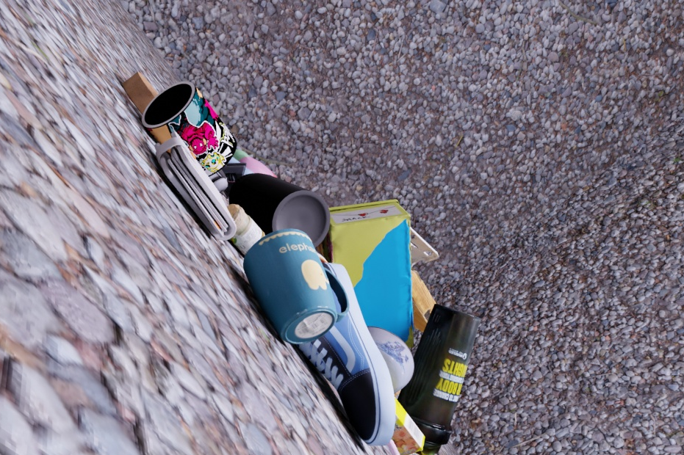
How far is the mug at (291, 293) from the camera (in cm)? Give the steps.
Opposite edges: (265, 235), (319, 338)
Physical size across the line of sight ≈ 12.6 cm
Size in pixels = √((319 - 265)² + (338 - 235)²) = 116 px
Focal length ≈ 670 px
Distance = focal length × physical size / size in pixels = 670 × 12.6 / 116 = 72.8 cm
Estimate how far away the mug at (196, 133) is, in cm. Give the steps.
Opposite edges: (155, 96), (234, 153)
Physical size across the line of sight ≈ 12.9 cm
Size in pixels = √((234 - 155)² + (153 - 96)²) = 97 px
Distance = focal length × physical size / size in pixels = 670 × 12.9 / 97 = 89.1 cm
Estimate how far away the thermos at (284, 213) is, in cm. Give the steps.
Opposite edges: (230, 189), (329, 228)
Physical size across the line of sight ≈ 15.4 cm
Size in pixels = √((329 - 230)² + (228 - 189)²) = 106 px
Distance = focal length × physical size / size in pixels = 670 × 15.4 / 106 = 97.3 cm
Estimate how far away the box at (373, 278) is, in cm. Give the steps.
Opposite edges: (394, 199), (398, 336)
Physical size across the line of sight ≈ 20.3 cm
Size in pixels = √((398 - 394)² + (336 - 199)²) = 137 px
Distance = focal length × physical size / size in pixels = 670 × 20.3 / 137 = 99.3 cm
